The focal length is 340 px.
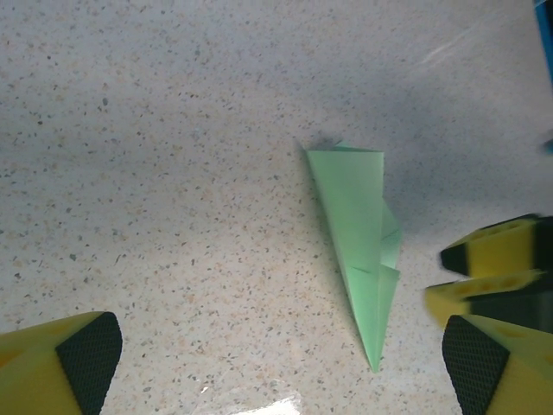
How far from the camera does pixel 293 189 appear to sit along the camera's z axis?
11.30 inches

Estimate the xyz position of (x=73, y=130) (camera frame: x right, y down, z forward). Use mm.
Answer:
(-131, -49, 215)

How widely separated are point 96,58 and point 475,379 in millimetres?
271

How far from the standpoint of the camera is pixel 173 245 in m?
0.231

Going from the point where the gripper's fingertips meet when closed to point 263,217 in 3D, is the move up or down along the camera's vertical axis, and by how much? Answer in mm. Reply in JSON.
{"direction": "up", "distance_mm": 26}

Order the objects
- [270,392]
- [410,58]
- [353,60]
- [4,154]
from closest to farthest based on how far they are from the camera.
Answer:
[4,154] < [270,392] < [353,60] < [410,58]

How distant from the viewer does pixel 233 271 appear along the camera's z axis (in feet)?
0.813

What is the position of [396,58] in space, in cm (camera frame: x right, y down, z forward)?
(14.1, -17.5, 39.4)

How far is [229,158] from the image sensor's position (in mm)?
264

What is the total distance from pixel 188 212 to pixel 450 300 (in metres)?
0.176

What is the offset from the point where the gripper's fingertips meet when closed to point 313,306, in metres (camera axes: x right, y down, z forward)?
(0.029, 0.047, 0.181)

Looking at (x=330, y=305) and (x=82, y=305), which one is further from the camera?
(x=330, y=305)

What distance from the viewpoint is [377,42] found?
38.2 centimetres

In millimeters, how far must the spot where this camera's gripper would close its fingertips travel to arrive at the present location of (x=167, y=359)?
154

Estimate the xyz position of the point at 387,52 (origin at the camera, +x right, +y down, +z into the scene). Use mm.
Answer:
(129, -180, 389)

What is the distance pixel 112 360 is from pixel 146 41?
0.237 meters

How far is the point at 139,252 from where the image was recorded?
0.220 m

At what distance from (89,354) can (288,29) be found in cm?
32.2

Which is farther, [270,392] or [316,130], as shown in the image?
[316,130]

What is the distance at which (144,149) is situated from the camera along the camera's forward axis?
0.234 metres

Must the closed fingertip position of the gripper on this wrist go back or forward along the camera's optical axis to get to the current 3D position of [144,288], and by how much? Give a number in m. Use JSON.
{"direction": "forward", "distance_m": 0.124}

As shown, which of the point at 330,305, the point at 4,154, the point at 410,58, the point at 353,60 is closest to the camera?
the point at 4,154

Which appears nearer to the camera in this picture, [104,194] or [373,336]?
[104,194]

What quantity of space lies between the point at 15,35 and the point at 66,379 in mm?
234

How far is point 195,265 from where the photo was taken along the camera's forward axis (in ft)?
0.772

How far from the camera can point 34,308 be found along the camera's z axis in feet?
0.615

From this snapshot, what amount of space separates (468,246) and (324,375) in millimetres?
148
